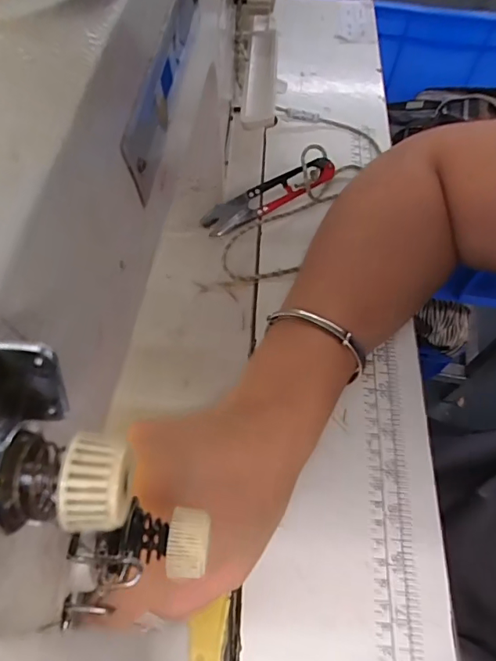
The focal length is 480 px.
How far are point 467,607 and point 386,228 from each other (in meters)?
0.308

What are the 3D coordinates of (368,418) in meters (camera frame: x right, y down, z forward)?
(0.076, 0.055, 0.305)

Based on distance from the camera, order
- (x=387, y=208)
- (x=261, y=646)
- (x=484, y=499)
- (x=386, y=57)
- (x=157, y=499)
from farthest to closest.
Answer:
(x=386, y=57) → (x=484, y=499) → (x=387, y=208) → (x=261, y=646) → (x=157, y=499)

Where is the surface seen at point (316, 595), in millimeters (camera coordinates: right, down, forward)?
(37, 142, 258)

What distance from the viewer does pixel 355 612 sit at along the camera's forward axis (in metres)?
0.254

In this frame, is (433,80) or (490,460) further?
(433,80)

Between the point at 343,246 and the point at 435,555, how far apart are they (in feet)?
0.601

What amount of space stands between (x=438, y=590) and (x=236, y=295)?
8.50 inches

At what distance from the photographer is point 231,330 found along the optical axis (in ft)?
1.094

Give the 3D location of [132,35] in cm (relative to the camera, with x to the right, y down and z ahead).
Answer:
(-3.4, -8.6, 13.9)

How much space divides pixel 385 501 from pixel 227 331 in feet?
0.478

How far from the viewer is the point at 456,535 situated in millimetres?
399

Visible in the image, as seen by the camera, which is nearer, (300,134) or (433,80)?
(300,134)

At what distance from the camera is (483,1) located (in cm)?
191.1

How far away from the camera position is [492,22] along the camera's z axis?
2.199ft

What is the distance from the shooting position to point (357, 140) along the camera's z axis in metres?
0.423

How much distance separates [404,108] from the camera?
0.705 metres

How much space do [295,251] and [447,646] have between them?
260mm

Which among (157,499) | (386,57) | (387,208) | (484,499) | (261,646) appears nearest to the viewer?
(157,499)

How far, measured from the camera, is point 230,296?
34.4 centimetres

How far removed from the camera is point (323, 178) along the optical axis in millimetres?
371

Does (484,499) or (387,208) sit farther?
(484,499)

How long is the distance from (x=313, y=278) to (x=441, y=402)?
887 mm
